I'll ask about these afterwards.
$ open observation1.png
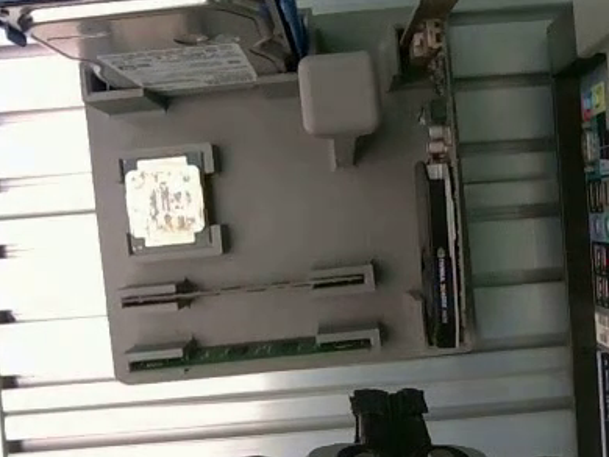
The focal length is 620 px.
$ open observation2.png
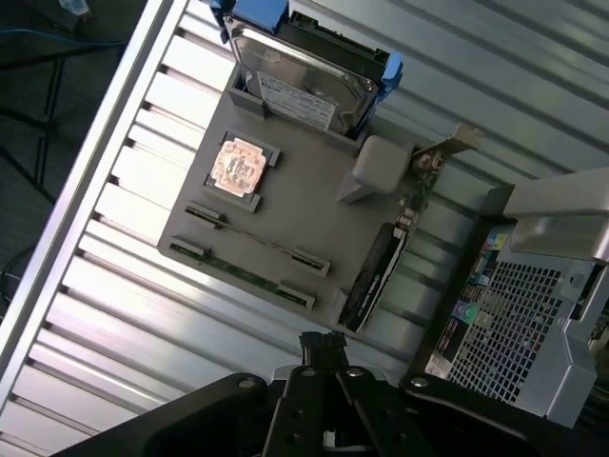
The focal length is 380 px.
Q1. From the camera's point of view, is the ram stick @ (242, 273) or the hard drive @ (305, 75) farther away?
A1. The ram stick

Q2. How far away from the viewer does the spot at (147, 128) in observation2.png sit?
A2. Roughly 36.7 cm

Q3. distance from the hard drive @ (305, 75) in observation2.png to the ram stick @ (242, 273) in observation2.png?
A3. Roughly 18.7 cm

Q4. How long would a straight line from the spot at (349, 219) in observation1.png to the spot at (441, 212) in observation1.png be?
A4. Roughly 8.4 cm

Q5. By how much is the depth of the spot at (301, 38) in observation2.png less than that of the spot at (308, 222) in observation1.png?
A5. 14.7 cm

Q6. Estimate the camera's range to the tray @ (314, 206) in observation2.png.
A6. Roughly 36.1 cm

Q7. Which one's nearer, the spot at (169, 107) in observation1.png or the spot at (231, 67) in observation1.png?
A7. The spot at (231, 67) in observation1.png

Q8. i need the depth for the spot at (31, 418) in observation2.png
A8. Roughly 37.0 cm

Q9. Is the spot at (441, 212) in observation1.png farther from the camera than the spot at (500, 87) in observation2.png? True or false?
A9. False

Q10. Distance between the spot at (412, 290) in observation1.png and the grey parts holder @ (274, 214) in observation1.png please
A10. Roughly 9.2 cm

